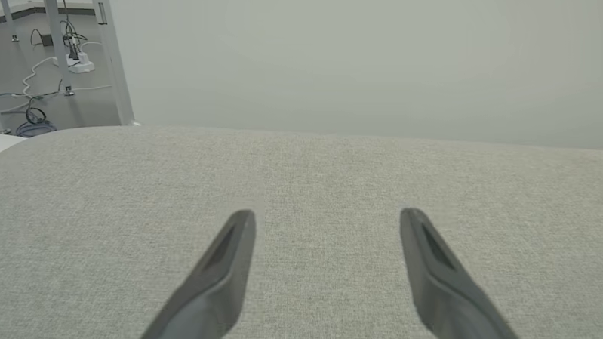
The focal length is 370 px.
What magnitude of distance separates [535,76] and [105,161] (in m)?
0.678

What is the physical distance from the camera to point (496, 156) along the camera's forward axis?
0.429 meters

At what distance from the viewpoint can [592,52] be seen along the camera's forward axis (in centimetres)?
60.6

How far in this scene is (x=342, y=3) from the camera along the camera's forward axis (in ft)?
1.958

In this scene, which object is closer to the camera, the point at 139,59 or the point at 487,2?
the point at 487,2

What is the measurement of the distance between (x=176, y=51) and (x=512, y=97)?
60.1 centimetres

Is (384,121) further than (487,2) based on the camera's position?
Yes

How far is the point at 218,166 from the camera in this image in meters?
0.372

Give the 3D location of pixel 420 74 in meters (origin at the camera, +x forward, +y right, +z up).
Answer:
(0.648, 0.208, 0.166)

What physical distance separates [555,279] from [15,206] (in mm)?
438

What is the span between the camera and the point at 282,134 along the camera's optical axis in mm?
465

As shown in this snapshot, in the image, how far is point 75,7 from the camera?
8.776 feet

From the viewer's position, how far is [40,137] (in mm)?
463

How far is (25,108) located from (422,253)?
1.694 metres

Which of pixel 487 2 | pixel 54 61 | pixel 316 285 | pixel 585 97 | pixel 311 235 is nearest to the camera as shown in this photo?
pixel 316 285

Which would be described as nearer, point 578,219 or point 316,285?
point 316,285

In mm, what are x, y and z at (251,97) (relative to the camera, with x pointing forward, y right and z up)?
(693, -92, 132)

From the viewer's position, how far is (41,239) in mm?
277

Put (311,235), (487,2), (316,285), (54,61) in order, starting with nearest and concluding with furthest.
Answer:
(316,285)
(311,235)
(487,2)
(54,61)

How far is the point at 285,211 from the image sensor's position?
309 millimetres

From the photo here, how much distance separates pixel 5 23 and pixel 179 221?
3.131 meters

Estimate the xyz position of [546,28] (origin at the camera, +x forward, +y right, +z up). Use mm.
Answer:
(593, 399, 230)

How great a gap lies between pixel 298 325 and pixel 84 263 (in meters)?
0.158
